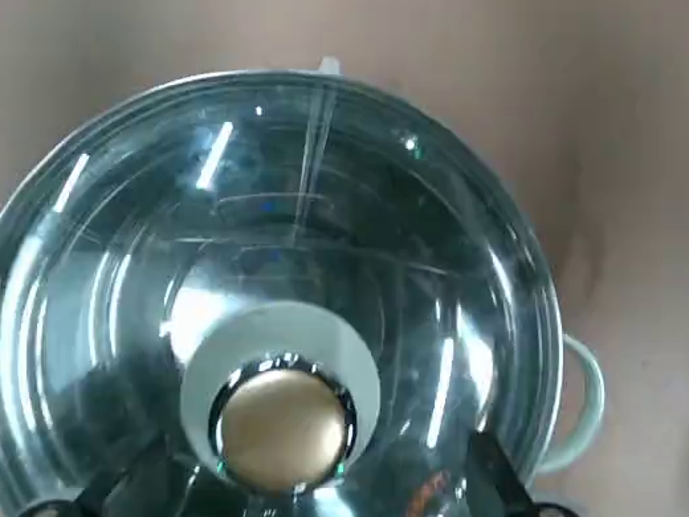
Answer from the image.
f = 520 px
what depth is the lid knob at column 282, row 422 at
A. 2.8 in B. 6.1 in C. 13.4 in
B
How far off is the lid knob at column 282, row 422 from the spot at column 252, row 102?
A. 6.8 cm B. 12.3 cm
B
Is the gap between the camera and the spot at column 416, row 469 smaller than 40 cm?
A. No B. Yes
B
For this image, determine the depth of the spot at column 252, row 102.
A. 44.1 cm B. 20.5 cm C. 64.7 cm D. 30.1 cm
B
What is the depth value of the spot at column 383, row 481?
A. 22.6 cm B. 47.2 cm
A
